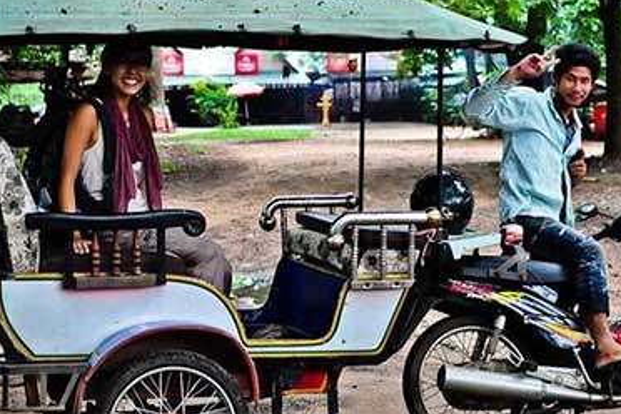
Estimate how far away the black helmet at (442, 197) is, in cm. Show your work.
Endpoints: (415, 182), (471, 218)
True size ≈ 31.1 cm
Size in the image = √((471 - 415)² + (218 - 182)²) = 67 px
Focal length ≈ 1300 px
Depth = focal length × true size / size in the image = 1300 × 31.1 / 67 = 603.4 cm
